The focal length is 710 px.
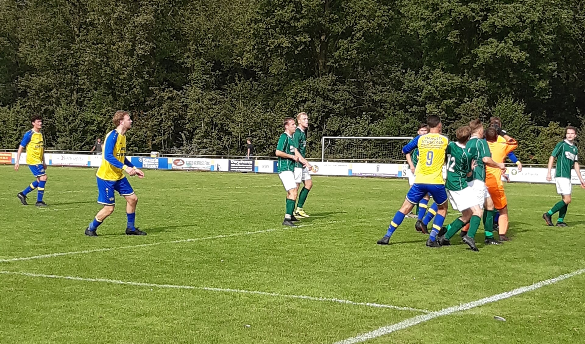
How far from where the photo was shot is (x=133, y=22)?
5512 cm

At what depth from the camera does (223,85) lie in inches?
2335

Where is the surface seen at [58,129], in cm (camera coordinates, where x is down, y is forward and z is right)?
(-339, 5644, -1851)

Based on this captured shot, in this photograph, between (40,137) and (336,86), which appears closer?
(40,137)

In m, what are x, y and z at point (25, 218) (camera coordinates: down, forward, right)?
(0.94, 14.38, -5.39)

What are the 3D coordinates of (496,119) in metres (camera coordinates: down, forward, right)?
(-0.92, 12.50, 3.58)

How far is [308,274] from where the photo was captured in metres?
8.52

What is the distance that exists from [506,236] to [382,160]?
30000 millimetres

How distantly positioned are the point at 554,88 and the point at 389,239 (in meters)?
47.5

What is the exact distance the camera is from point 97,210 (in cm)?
1669

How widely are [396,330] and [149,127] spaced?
5169 cm

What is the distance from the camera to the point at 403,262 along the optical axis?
945cm

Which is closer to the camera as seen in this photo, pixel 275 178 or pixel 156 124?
pixel 275 178

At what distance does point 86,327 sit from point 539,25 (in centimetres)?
4833

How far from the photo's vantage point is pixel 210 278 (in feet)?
27.0

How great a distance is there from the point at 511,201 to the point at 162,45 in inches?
1638

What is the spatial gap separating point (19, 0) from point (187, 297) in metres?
65.4

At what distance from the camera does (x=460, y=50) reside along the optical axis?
51.9 meters

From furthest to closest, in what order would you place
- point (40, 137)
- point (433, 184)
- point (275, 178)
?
point (275, 178)
point (40, 137)
point (433, 184)

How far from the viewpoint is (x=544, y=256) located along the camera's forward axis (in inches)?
401

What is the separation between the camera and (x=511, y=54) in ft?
159

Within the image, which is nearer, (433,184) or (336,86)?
(433,184)

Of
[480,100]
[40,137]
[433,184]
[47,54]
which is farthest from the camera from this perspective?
[47,54]
